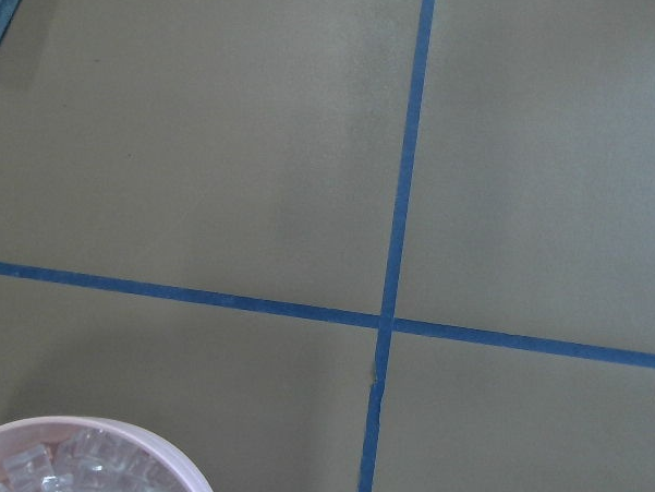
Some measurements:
- the camera and point <541, 136> more than 600 millimetres apart? Reply YES or NO.
- NO
- I want to know how far point <398, 283> is from the camera. Answer in a sentence.
- The camera sees point <398, 283> at a depth of 378 millimetres.
- From this vantage point, how far off is point <502, 86>? Answer in a sentence.
- In camera coordinates, point <502, 86> has a depth of 395 millimetres.
- Is point <591, 402> more than 240 millimetres from where the picture was taken? Reply YES or NO.
- YES
- What's the range from the camera to point <27, 52>? Answer in a sentence.
- Along the camera's viewing axis, point <27, 52> is 421 millimetres out.
- Q: distance between point <398, 283> and point <591, 402>? Answer in a sentence.
- The vector from point <398, 283> to point <591, 402> has a length of 161 millimetres.
- Depth reading at point <253, 385>? Answer in a sentence.
- Measured from the camera, point <253, 385> is 373 millimetres away.
